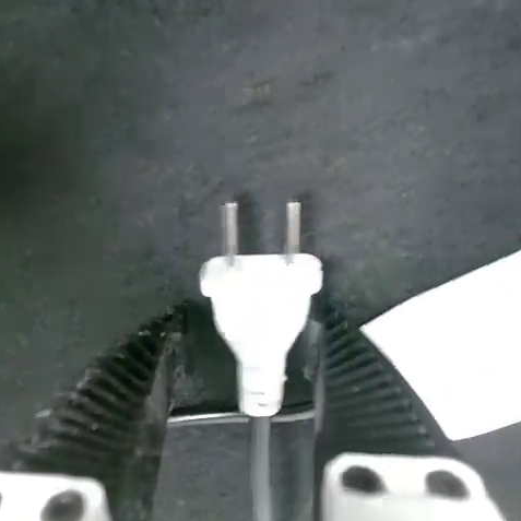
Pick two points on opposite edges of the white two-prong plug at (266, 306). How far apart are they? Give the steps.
Real span: about 2.5 cm
Opposite edges: (200, 284), (306, 320)
Apparent span = sqrt((306 - 200)^2 + (320 - 284)^2) = 112 px
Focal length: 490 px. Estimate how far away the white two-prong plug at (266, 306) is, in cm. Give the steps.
Depth = focal length * real span / apparent span = 490 * 2.5 / 112 = 10.9 cm
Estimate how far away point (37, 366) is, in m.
0.128
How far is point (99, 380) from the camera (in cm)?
9.9
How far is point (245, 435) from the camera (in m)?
0.138
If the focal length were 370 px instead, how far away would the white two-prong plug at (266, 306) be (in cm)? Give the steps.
Depth = focal length * real span / apparent span = 370 * 2.5 / 112 = 8.3 cm
